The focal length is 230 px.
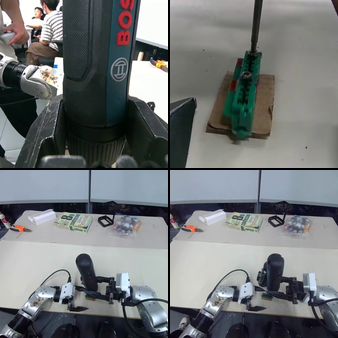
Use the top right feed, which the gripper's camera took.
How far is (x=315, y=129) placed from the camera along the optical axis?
0.103m

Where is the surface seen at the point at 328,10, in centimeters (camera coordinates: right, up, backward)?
(6.1, 6.1, -18.7)

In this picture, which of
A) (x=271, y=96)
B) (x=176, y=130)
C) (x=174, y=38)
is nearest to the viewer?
(x=176, y=130)

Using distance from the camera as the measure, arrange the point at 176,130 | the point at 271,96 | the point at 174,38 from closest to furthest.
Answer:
the point at 176,130 → the point at 271,96 → the point at 174,38

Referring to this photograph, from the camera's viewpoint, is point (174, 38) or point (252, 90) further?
point (174, 38)

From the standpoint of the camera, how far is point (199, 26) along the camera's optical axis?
165 mm

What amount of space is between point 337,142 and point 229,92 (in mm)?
53

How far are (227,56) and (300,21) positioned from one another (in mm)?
69

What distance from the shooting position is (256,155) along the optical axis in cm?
9.4

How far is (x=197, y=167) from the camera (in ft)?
0.293

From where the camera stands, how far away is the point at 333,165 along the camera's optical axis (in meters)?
0.091

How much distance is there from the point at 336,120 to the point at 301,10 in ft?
0.365

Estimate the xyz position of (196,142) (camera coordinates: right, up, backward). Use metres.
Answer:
(-0.025, -0.025, -0.097)

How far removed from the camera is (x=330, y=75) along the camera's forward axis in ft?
0.423

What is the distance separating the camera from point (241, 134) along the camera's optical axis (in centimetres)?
9.4

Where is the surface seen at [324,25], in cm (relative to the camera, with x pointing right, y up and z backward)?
(5.3, 4.4, -17.0)

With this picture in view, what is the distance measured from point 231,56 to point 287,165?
0.076 m

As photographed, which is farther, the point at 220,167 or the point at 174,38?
the point at 174,38

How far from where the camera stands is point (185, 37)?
0.504ft

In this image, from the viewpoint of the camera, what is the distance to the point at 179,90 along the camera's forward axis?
4.67 inches

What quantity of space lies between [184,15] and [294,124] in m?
0.125

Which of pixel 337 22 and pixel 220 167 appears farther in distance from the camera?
pixel 337 22

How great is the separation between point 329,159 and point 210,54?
0.298 feet
